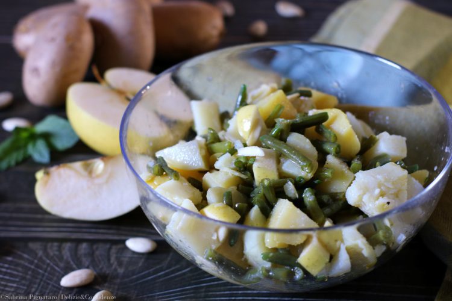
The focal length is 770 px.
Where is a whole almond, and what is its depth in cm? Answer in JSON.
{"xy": [78, 278], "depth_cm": 48.4}
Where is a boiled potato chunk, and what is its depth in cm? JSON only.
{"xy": [378, 189], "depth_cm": 43.0}
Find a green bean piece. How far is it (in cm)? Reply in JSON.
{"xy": [287, 152], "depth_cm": 45.2}
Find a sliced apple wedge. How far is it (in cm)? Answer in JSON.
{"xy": [87, 189], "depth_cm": 54.0}
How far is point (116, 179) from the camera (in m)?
0.542
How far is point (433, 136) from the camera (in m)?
0.499
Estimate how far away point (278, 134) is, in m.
0.463
